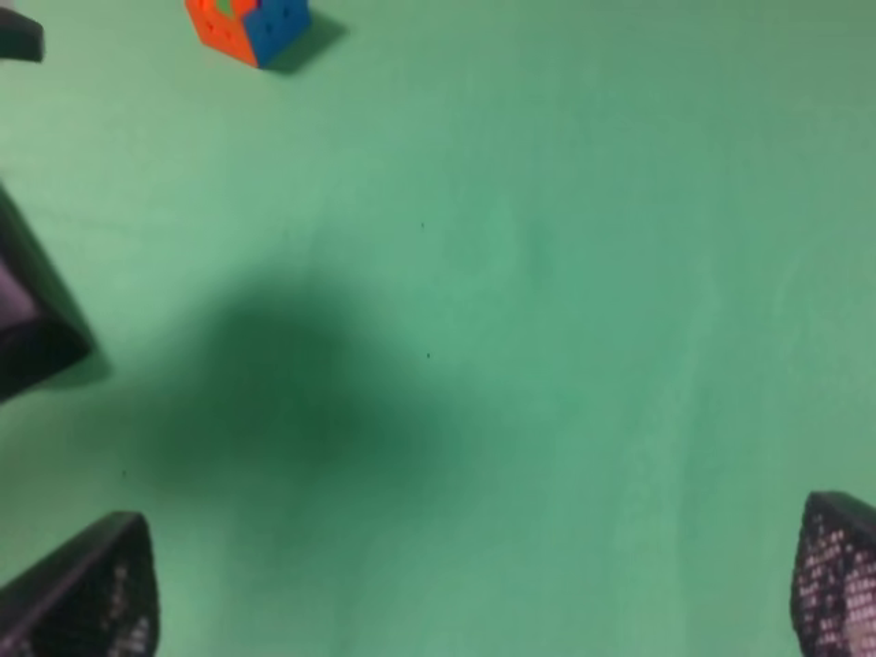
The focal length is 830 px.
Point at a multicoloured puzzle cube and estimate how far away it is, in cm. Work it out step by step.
Pixel: (251, 26)
Edges: (197, 33), (301, 33)
Size in the image = 301 - 197 = 104 px
Physical size ≈ 6.9 cm
Distance = focal length × physical size / size in the image = 830 × 6.9 / 104 = 55.1 cm
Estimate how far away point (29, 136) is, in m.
0.540
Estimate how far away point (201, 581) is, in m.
0.362
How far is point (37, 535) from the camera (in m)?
0.380
